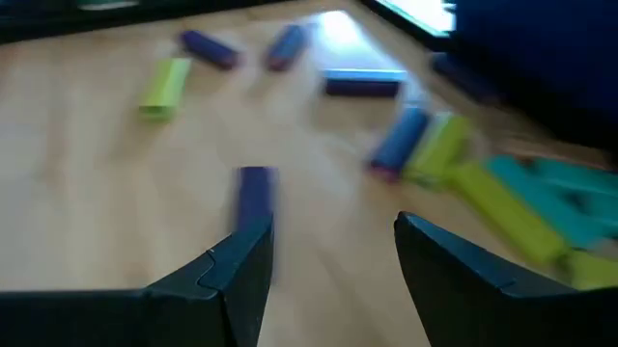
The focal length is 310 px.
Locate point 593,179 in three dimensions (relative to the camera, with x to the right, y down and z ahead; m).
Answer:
(0.192, 0.004, 0.208)

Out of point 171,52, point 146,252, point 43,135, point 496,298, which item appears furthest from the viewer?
point 171,52

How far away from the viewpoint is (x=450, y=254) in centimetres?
7.3

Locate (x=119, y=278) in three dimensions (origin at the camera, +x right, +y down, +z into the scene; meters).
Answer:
(-0.102, 0.056, 0.166)

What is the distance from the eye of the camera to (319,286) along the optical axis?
168 mm

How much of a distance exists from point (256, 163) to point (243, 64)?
137mm

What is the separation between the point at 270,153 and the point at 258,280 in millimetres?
157

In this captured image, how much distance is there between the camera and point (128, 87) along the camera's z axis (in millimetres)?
279

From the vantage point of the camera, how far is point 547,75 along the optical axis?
26.3 cm

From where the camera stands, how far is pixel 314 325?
0.155 m

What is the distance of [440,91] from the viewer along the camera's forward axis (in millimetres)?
297

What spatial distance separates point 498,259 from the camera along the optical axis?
70mm

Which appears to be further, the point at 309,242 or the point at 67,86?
the point at 67,86

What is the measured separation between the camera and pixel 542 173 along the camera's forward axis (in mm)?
211

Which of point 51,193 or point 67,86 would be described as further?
point 67,86

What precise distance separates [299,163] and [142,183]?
0.108 meters

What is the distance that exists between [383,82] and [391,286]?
0.182m

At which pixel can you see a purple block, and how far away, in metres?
(255, 189), 0.194 metres
